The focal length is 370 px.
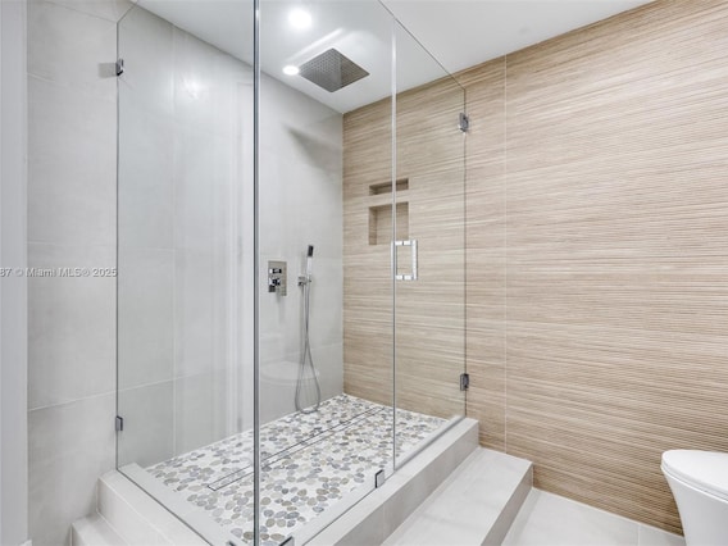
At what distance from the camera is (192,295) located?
127 cm

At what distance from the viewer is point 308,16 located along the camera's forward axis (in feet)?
4.01

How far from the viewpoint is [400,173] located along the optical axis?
65.6 inches

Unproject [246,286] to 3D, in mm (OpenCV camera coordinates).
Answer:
(-361, 41, 1125)

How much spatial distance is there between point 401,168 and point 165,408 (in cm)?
136

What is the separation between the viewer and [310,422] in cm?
131

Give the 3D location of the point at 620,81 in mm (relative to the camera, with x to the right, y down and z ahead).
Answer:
(1147, -855, 1633)

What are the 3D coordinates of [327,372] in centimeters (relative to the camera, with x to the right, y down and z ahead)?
(-14, 37, 137)

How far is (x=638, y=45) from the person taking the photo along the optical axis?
1.60 meters

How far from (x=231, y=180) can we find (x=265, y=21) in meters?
0.48

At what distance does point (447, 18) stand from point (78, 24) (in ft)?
4.83

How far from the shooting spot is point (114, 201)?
1.44 m

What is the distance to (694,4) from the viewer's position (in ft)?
4.87

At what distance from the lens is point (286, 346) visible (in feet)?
3.92

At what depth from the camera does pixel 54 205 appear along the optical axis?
1.27 m

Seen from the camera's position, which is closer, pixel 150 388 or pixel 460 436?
pixel 150 388

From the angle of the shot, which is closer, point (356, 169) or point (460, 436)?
point (356, 169)

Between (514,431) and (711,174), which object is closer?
(711,174)

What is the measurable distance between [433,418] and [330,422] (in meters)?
0.68

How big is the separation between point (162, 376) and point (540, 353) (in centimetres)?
169

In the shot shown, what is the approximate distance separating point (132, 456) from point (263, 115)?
135cm
